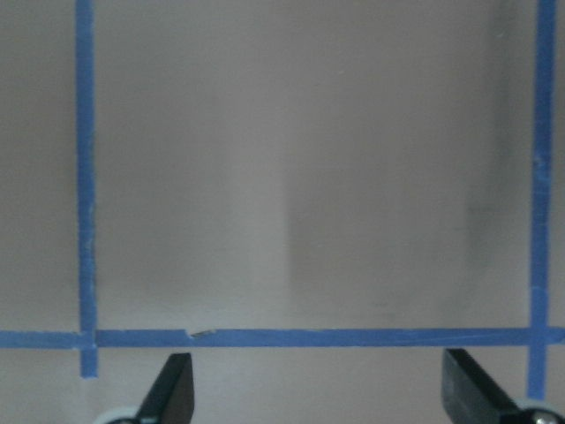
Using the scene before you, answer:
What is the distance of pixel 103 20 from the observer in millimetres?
218

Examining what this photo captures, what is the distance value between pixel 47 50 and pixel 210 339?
180 mm

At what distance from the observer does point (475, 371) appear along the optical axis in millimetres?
126

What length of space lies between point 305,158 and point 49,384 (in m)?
0.192

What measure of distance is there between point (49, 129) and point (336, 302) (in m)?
0.182

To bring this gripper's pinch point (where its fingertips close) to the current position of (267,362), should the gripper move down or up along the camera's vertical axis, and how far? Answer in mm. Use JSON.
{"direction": "down", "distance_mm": 25}

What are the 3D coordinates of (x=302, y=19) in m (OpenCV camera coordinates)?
(0.009, -0.101, 0.216)

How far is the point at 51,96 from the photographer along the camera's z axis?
8.73 inches

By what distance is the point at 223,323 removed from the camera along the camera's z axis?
226mm

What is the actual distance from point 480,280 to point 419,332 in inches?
1.70

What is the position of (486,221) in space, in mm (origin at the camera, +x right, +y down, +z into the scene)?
(108, 5, 219)

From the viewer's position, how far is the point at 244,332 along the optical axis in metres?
0.226

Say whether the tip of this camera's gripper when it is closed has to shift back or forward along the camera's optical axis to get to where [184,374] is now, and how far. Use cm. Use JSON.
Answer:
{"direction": "back", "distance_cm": 2.7}

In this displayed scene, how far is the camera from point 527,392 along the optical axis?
0.223 meters

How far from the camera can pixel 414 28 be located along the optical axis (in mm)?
214

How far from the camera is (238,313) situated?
0.225 m

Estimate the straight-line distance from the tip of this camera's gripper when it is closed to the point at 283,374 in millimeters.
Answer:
75

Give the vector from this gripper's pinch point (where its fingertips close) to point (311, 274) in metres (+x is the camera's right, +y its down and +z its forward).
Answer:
(0.003, -0.024, 0.063)

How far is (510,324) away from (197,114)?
0.204 metres

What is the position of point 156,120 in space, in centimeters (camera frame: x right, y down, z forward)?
(-6.9, -4.9, 22.1)

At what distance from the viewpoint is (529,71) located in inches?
8.42

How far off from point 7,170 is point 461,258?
0.252 meters
